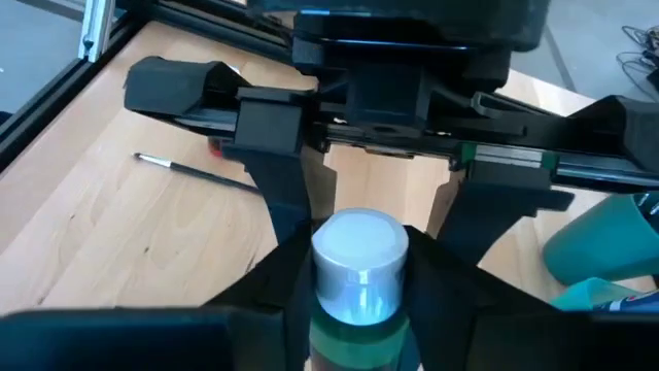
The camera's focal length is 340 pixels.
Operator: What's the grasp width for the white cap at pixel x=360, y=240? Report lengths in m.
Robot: 0.021m
